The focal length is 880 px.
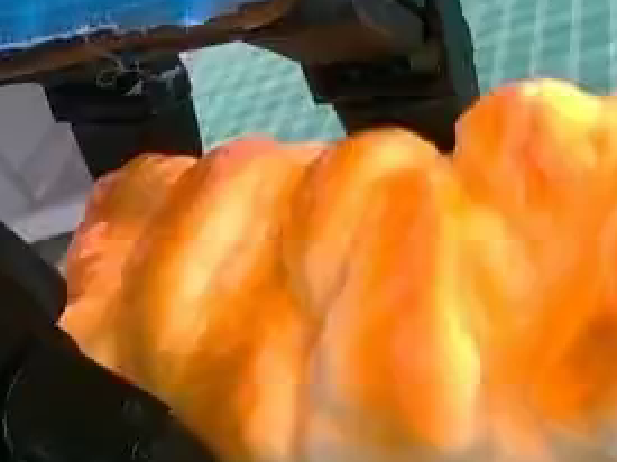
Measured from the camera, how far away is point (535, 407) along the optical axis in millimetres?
114

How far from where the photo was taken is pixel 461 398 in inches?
4.46

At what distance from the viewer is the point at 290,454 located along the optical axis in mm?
121

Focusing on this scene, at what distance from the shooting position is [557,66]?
8.35 inches

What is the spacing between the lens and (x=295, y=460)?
12.1 centimetres

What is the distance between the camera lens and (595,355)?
0.112m
